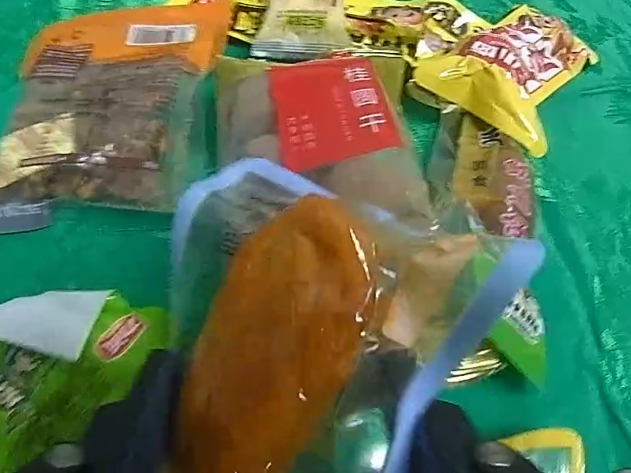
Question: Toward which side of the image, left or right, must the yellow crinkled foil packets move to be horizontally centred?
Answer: left

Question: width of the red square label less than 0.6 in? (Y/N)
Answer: N

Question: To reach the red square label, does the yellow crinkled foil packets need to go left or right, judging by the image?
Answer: left

